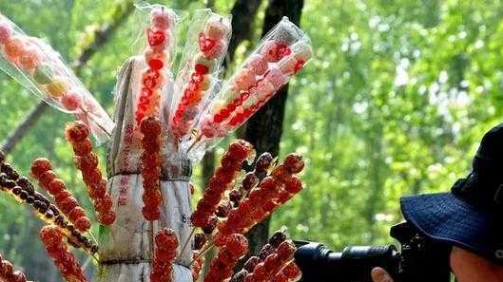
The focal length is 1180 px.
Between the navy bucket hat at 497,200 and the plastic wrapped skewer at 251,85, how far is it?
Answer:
Close to 50.3cm.
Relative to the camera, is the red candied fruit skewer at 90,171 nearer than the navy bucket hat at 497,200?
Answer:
No
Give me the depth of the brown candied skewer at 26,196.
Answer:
The depth is 195.3cm.
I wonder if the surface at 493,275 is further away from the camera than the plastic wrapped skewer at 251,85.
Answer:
No
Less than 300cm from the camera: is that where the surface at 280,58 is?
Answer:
Yes
